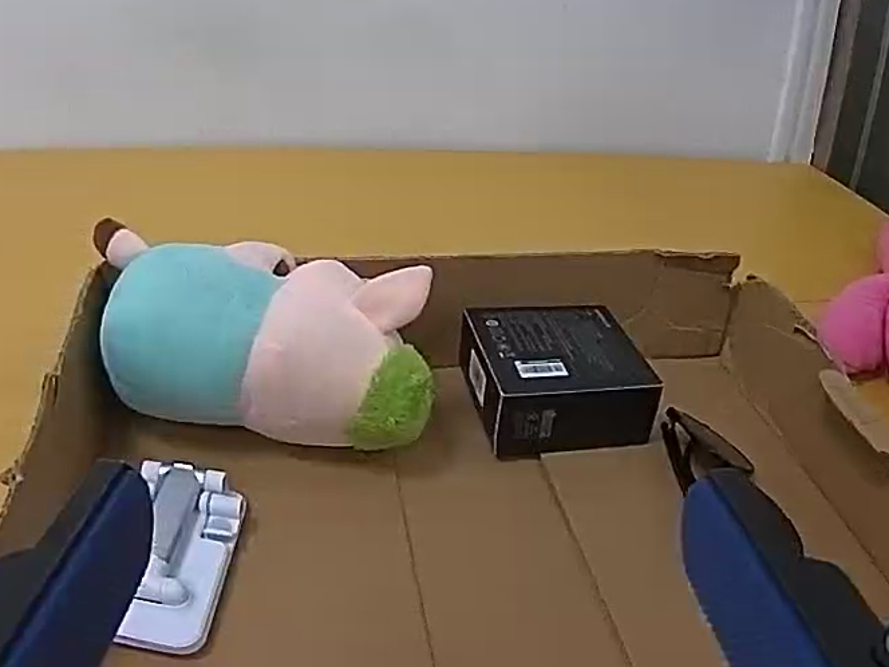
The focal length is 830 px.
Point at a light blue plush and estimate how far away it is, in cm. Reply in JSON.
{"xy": [182, 312], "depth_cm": 41.9}
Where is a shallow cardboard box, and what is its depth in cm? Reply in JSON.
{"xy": [458, 651], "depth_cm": 33.4}
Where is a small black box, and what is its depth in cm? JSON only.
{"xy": [554, 379], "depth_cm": 45.9}
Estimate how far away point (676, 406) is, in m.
0.522
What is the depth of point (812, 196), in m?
0.956
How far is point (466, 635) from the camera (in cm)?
34.3
